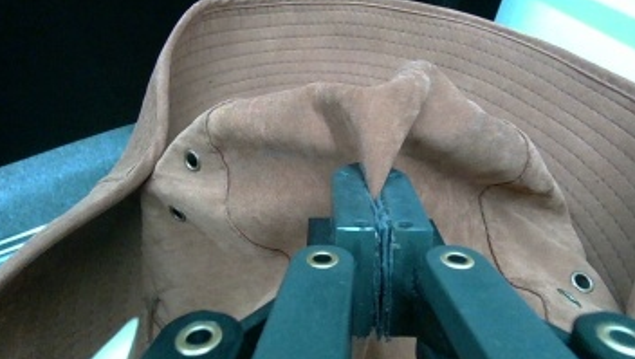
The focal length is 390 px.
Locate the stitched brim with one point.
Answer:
(455,55)

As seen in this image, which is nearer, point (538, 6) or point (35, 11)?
point (35, 11)

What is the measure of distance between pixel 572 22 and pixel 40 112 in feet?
5.59

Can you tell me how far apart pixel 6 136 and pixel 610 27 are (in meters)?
1.88

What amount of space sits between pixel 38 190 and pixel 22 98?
37.0 centimetres

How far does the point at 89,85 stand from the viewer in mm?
1194

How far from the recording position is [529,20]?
137.0 centimetres

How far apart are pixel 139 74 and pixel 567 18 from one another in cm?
140.4

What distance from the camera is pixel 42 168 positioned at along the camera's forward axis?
143.3 cm

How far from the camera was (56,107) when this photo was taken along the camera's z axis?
1.20 m

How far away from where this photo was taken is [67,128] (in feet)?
4.19

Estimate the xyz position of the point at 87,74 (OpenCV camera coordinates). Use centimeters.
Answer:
(-67.6, -30.9, 116.6)

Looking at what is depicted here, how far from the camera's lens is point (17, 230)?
126.1 centimetres

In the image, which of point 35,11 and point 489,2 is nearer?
point 35,11

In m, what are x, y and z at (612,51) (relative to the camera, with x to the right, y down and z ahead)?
(0.936, -0.407, 1.194)

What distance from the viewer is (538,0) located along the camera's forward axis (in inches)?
51.44

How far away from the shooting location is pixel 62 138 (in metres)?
1.29
